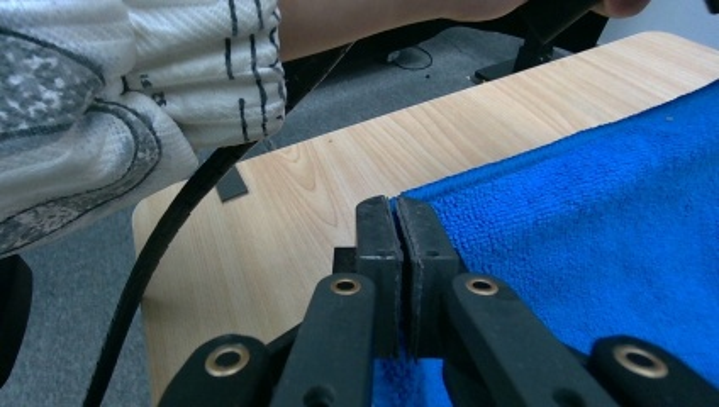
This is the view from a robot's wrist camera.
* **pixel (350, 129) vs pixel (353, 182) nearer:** pixel (353, 182)
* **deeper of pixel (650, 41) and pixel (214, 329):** pixel (650, 41)
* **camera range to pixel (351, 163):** 29.9 centimeters
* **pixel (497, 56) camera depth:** 156.0 centimeters
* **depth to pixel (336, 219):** 26.0 centimeters
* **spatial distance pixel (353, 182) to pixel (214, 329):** 14.0 centimeters
